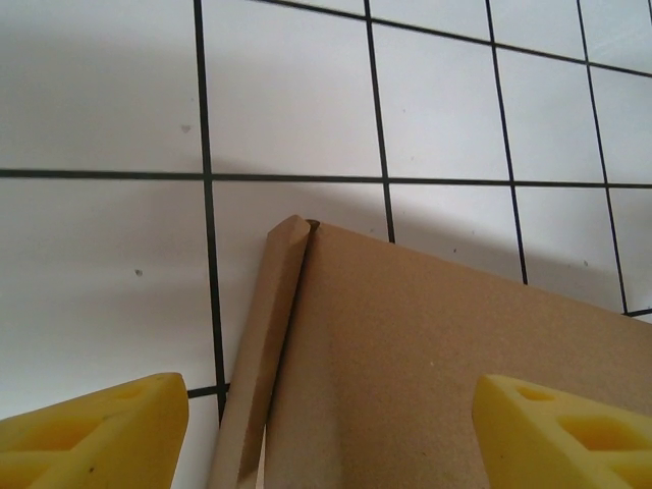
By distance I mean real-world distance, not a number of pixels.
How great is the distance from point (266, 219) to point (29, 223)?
10.1 cm

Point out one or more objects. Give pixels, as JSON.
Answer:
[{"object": "box panel", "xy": [439, 345]}]

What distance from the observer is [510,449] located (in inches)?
3.05

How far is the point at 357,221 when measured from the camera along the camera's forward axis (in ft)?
0.73

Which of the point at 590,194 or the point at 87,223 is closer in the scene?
the point at 87,223

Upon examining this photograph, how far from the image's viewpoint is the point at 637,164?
12.92 inches

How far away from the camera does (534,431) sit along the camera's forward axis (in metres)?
0.07

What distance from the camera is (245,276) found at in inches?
7.72

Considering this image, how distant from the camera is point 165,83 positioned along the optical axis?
0.19 m

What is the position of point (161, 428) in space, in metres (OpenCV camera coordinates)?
(-0.033, 0.037, 0.081)

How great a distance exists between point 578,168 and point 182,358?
30.1cm

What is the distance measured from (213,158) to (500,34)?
0.746 ft

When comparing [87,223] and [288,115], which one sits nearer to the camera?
[87,223]

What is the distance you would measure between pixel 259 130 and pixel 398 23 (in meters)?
0.12

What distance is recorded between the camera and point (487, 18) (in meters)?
0.28

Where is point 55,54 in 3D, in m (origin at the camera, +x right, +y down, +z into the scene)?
(-0.118, -0.085, 0.176)

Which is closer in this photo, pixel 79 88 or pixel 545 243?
pixel 79 88

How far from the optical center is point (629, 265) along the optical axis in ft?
1.01
